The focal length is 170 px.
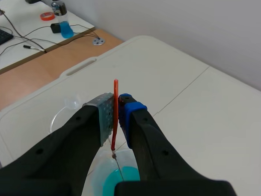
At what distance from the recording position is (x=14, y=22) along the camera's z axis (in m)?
1.082

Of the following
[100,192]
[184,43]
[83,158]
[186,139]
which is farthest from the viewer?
[184,43]

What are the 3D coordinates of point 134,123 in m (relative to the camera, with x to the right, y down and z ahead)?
(0.002, 0.014, 0.092)

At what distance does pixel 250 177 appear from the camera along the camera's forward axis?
0.306 meters

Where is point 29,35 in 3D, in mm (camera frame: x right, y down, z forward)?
(-601, -375, 987)

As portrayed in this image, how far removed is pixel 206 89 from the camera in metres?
0.438

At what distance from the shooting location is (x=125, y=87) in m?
0.450

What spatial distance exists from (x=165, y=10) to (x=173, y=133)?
50.1 cm

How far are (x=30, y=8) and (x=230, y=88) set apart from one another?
4.605 ft

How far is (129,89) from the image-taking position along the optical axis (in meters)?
0.445

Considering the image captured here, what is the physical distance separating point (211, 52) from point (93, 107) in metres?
0.624

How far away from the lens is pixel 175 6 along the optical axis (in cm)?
60.2

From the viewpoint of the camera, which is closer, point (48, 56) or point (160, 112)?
point (160, 112)

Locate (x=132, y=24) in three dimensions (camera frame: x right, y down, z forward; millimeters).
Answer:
(12, -361, 817)

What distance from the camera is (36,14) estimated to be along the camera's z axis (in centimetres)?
115.2

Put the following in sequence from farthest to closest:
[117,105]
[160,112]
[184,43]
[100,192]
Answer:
[184,43], [160,112], [100,192], [117,105]

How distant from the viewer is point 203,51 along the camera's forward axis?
24.67 inches

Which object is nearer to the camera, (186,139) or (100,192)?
(100,192)

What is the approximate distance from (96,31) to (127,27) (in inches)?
9.96

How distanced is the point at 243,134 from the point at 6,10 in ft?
5.170

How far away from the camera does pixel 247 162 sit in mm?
322

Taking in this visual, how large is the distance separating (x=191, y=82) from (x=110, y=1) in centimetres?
64.0

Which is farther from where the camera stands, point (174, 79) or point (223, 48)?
point (223, 48)
